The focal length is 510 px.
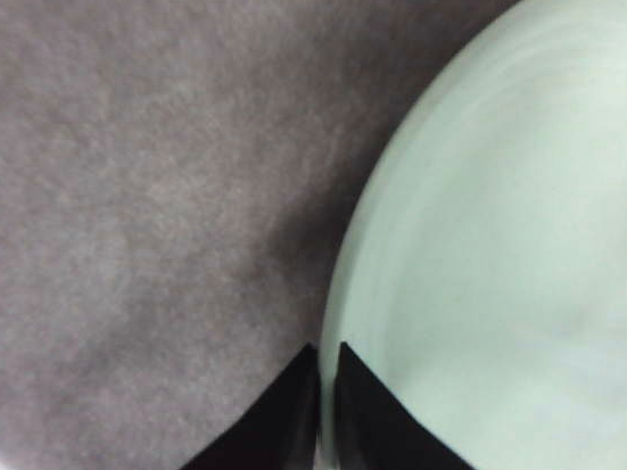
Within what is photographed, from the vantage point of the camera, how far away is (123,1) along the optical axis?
0.136m

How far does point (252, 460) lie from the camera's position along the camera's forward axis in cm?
7.5

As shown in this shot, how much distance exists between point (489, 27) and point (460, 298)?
0.242ft

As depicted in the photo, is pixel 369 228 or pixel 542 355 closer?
pixel 369 228

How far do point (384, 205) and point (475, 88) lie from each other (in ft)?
0.127

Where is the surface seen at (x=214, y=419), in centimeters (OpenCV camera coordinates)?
(-3.0, 5.6, 15.7)

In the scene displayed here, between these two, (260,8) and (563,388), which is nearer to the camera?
(260,8)

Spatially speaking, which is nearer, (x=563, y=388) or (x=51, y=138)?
(x=51, y=138)

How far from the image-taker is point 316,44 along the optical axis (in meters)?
0.145

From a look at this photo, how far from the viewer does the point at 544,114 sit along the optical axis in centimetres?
14.6

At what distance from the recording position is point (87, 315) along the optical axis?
0.146 m

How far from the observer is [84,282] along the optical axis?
144 millimetres

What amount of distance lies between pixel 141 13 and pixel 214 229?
0.060 m

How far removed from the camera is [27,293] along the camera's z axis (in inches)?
5.58

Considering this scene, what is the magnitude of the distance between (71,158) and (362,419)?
0.103 m

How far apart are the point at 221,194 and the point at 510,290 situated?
9.1cm

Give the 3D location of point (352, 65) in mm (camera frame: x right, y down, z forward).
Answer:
(11, -48, 147)

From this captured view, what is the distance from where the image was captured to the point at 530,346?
6.34 inches

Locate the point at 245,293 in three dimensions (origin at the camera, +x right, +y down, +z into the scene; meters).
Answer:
(-0.020, 0.017, 0.152)

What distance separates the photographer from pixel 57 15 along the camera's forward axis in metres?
0.133

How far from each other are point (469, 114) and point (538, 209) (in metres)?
0.041
